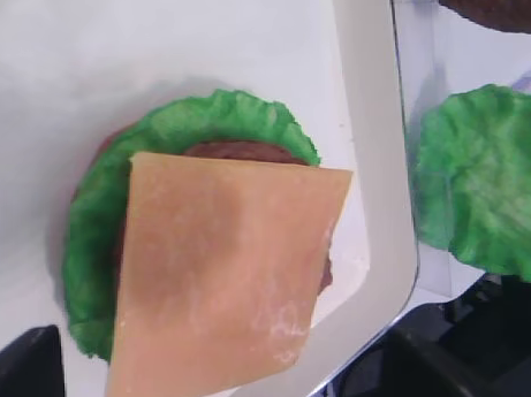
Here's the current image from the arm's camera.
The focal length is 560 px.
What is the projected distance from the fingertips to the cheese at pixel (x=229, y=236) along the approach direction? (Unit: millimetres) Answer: Looks like 63mm.
